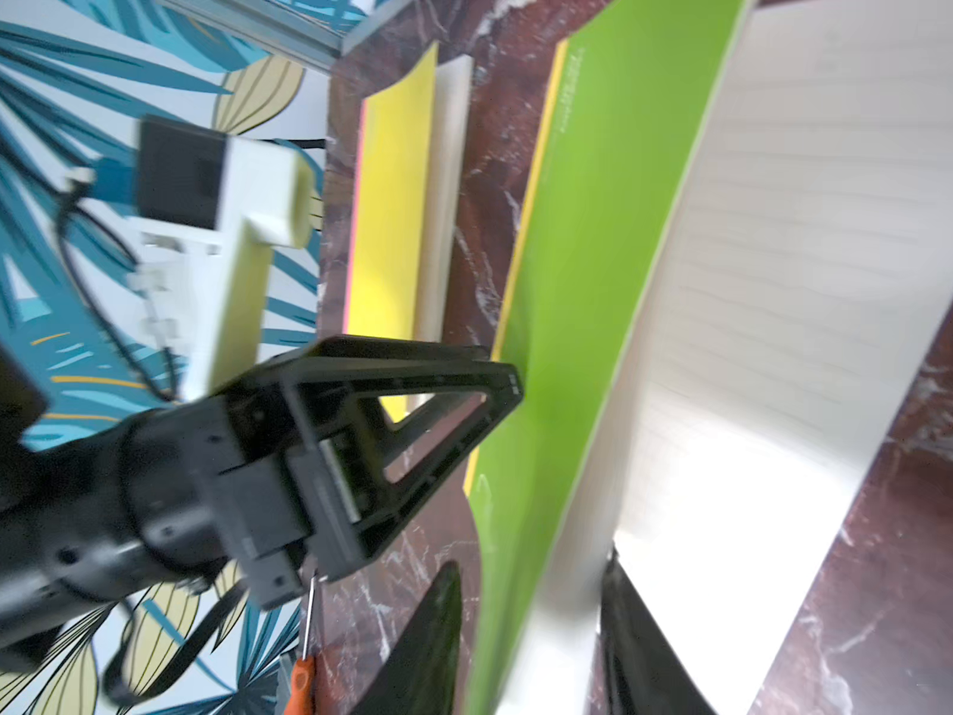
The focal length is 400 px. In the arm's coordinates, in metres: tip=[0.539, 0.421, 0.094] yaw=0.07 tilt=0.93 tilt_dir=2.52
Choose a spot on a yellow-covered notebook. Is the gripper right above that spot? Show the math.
Yellow-covered notebook: at (392, 216)
Going straight down, the gripper lands at: (669, 516)
Error right in the picture ~ -0.198 m
Error up in the picture ~ 0.154 m
Picture right, in the arm's axes = (cos(yaw), sin(yaw)) = (cos(0.07), sin(0.07)) = (0.998, 0.070)
Picture up, in the arm's axes = (-sin(yaw), cos(yaw)) = (-0.070, 0.998)
Move = error right * picture right + error up * picture up = -0.198 * (0.998, 0.070) + 0.154 * (-0.070, 0.998) = (-0.208, 0.140) m
Target = tip + move = (0.539, 0.421) + (-0.208, 0.140) = (0.331, 0.561) m
Length of the move = sqrt((-0.208)**2 + 0.140**2) = 0.251 m
Lined up (within 0.02 m)? 0.251 >= 0.02, so no
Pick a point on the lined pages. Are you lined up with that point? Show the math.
Lined pages: at (832, 247)
Going straight down, the gripper lands at: (669, 516)
Error right in the picture ~ 0.051 m
Error up in the picture ~ 0.079 m
Picture right, in the arm's axes = (cos(yaw), sin(yaw)) = (cos(0.07), sin(0.07)) = (0.998, 0.070)
Picture up, in the arm's axes = (-sin(yaw), cos(yaw)) = (-0.070, 0.998)
Move = error right * picture right + error up * picture up = 0.051 * (0.998, 0.070) + 0.079 * (-0.070, 0.998) = (0.045, 0.082) m
Target = tip + move = (0.539, 0.421) + (0.045, 0.082) = (0.584, 0.503) m
Length of the move = sqrt(0.045**2 + 0.082**2) = 0.094 m
Lined up (within 0.02 m)? 0.094 >= 0.02, so no
